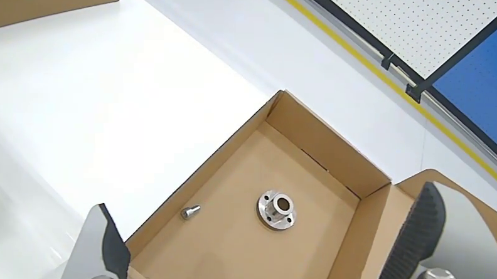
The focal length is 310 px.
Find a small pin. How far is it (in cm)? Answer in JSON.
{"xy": [189, 211], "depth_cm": 33.5}
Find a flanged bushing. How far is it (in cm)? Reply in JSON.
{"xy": [275, 206], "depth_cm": 37.2}
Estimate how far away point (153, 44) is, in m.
0.432
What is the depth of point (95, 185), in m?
0.309
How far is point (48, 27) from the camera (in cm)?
37.2
